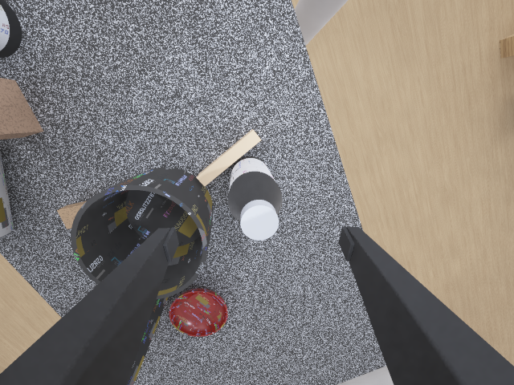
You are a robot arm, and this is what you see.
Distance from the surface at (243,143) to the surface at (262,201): 133 mm
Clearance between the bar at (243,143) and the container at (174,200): 5 mm
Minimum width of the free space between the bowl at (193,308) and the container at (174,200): 67 mm
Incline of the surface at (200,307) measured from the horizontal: 0 degrees
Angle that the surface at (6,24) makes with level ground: 89 degrees
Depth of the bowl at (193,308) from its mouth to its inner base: 21 mm
